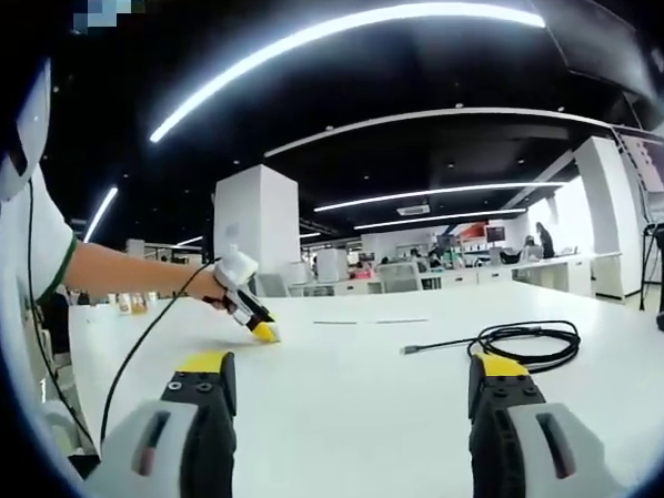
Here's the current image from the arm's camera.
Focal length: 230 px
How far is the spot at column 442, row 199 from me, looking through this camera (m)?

5.016 m

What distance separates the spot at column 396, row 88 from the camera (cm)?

210.6 cm

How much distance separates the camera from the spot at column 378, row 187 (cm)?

481.4 cm

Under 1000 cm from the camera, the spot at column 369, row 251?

yep

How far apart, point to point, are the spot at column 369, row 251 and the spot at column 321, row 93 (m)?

4.131 m

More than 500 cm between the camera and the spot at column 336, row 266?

nope

